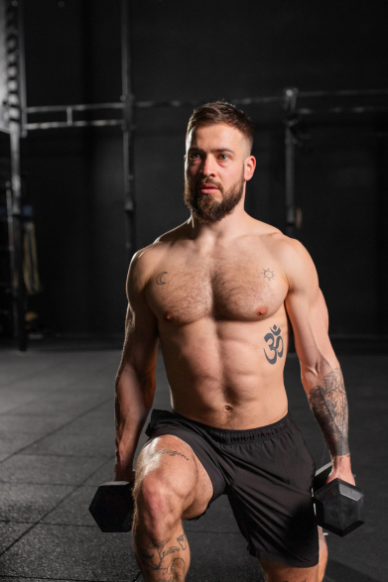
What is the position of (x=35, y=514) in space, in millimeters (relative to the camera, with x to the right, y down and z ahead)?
(-598, 841, 2718)

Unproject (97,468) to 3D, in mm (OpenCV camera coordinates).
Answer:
(-441, 813, 3312)

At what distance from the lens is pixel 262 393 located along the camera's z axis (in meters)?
1.89

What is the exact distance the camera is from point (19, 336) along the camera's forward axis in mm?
7257

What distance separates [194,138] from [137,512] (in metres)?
0.91

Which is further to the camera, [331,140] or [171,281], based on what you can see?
[331,140]

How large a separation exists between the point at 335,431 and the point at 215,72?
663 centimetres

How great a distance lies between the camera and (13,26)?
7.42 metres

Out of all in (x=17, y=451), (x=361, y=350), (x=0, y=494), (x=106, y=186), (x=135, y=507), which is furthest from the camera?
(x=106, y=186)

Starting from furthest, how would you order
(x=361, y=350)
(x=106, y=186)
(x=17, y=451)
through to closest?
(x=106, y=186) → (x=361, y=350) → (x=17, y=451)

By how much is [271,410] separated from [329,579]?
62 cm

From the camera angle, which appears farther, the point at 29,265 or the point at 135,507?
the point at 29,265

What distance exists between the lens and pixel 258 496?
5.94 feet

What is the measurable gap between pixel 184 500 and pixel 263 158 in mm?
6549

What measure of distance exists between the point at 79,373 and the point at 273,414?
4.27 m

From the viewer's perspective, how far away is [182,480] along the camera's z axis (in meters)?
1.62

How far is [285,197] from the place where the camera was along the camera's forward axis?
779cm

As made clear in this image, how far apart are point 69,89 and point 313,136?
271 centimetres

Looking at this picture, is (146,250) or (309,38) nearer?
(146,250)

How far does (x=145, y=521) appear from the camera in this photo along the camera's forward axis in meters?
1.54

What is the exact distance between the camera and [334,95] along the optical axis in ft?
23.1

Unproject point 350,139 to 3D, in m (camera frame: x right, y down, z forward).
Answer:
(1.62, -1.57, 7.67)

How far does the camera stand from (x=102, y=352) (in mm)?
7204
